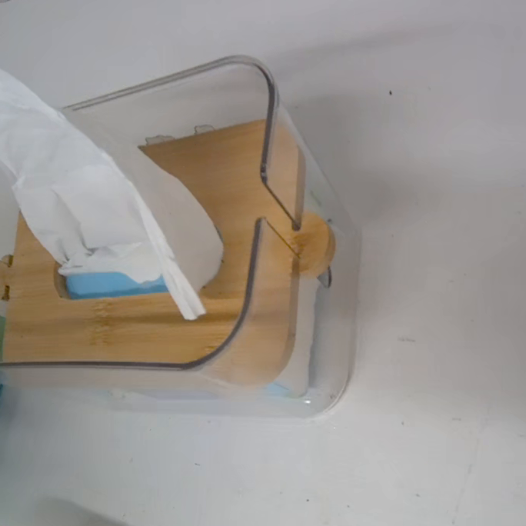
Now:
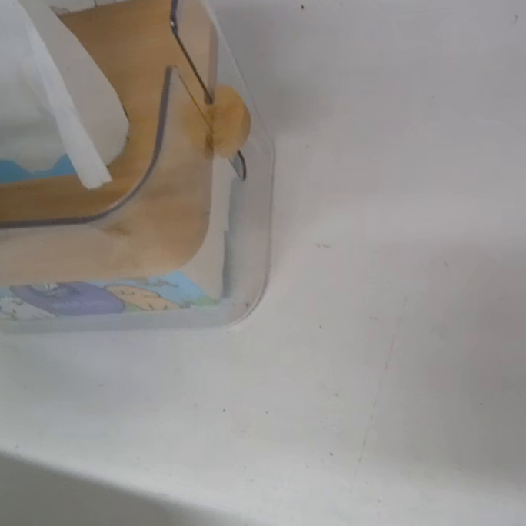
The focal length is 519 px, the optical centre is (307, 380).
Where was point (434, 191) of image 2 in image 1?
[525, 286]
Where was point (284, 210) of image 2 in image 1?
[370, 301]
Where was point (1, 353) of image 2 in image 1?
[111, 426]
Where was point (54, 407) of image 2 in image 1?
[156, 481]
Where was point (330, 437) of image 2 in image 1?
out of view
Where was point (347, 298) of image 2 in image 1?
[431, 396]
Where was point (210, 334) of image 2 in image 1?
[296, 422]
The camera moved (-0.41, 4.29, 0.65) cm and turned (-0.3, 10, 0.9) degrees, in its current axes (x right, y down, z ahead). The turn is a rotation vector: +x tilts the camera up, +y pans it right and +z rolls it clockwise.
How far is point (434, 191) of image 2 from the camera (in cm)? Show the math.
Match in image 1: (525, 286)
Lens distortion: small, but non-square pixels can throw off triangulation
Estimated depth ~ 25.6 cm
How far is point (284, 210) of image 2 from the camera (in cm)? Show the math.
Match in image 1: (370, 301)
Lens distortion: small, but non-square pixels can throw off triangulation
Estimated depth ~ 27.4 cm
